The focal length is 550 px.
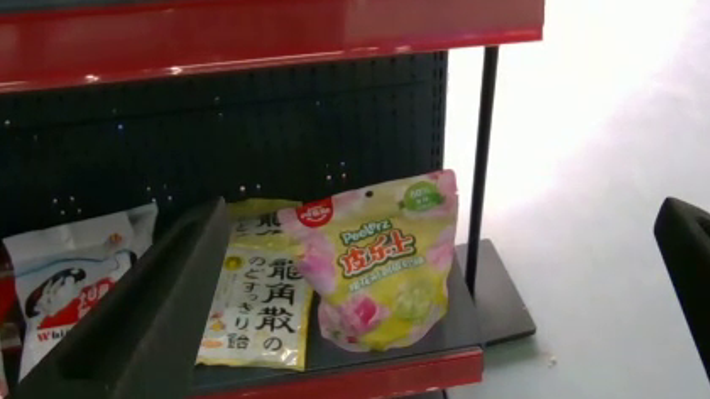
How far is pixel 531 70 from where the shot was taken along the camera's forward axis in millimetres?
2043

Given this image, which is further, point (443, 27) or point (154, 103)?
point (154, 103)

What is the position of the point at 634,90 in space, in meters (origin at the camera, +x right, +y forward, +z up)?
(0.995, 1.929, 0.387)

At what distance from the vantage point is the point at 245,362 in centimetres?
61.4

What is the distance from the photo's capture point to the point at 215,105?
0.71 m

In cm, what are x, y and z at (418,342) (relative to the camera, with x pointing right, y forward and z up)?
(7.4, 63.1, -16.6)

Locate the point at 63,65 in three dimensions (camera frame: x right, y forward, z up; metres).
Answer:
(-0.158, 0.322, 0.073)

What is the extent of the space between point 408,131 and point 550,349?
75.4 centimetres

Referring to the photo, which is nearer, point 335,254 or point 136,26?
point 136,26

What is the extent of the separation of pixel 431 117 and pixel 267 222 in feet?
0.87

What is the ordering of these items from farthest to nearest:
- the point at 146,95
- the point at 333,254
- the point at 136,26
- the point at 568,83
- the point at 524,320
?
the point at 568,83
the point at 524,320
the point at 146,95
the point at 333,254
the point at 136,26

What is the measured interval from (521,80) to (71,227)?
165.8 centimetres

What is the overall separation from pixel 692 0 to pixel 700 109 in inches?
31.42

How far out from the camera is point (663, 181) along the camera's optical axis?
63.84 inches

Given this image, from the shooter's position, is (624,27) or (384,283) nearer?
(384,283)

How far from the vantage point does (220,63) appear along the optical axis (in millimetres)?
330

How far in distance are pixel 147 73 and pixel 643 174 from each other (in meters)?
1.65

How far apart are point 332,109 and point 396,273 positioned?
0.26 metres

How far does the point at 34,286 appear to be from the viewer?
67.3 cm

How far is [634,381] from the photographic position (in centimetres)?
118.2

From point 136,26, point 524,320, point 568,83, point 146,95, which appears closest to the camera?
point 136,26

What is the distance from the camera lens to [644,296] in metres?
1.33

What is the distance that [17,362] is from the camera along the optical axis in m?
0.64
